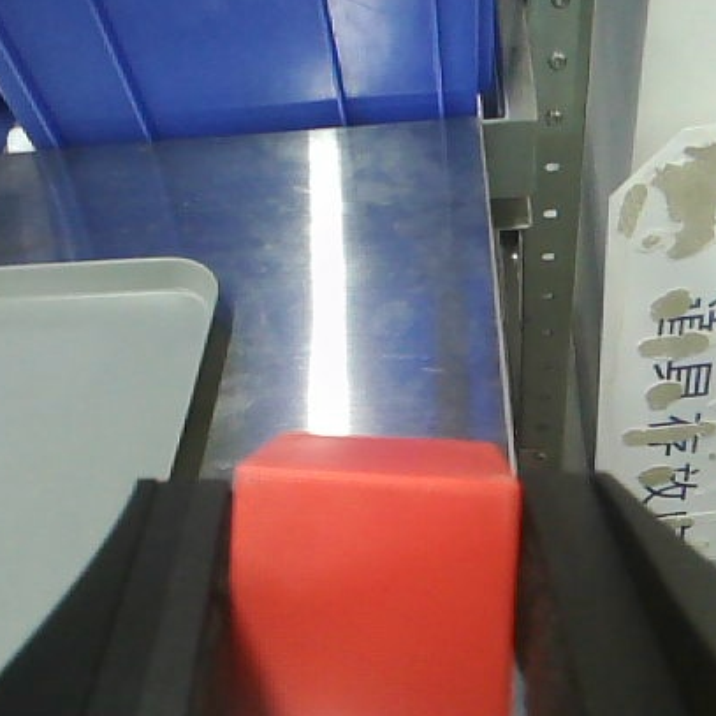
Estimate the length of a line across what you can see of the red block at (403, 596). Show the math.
True size ≈ 3.2 cm
Edges: (230, 589), (515, 602)
Apparent size = √((515 − 230)² + (602 − 589)²) = 285 px
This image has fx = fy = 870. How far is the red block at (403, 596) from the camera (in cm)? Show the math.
Distance from the camera = focal length × true size ÷ apparent size = 870 × 3.2 ÷ 285 = 9.8 cm
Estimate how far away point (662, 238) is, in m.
0.870
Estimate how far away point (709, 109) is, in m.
0.829
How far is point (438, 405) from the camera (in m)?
0.391
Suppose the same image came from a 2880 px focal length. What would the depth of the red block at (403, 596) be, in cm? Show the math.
Distance from the camera = focal length × true size ÷ apparent size = 2880 × 3.2 ÷ 285 = 32.3 cm
